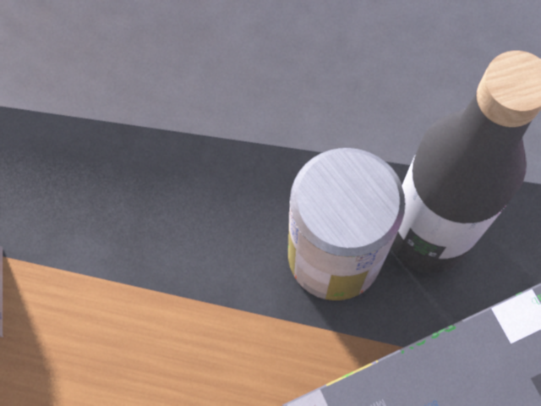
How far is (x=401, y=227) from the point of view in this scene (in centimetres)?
52.4

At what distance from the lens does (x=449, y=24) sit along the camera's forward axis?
0.819 m

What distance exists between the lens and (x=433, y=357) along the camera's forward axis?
33.1cm

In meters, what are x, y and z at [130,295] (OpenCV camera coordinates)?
(-0.098, 0.065, 0.564)

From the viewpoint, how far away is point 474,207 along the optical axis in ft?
1.429

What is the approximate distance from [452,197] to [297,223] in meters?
0.087

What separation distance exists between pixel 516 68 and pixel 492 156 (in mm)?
56

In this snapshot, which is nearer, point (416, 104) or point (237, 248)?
point (237, 248)

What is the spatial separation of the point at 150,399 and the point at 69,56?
60.1 cm

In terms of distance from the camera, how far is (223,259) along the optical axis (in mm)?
573

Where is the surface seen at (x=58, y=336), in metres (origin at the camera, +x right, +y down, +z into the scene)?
(-0.146, 0.092, 0.555)

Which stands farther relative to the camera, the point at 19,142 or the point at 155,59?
the point at 155,59

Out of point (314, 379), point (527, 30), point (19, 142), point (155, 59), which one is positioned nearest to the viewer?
point (314, 379)

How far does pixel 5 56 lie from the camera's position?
1.049m

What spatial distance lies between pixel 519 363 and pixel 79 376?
32.1 cm

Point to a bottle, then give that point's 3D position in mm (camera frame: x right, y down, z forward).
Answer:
[469, 167], at (102, -18, 413)

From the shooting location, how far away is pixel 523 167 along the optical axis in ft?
1.425

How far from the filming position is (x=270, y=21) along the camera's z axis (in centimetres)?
86.8
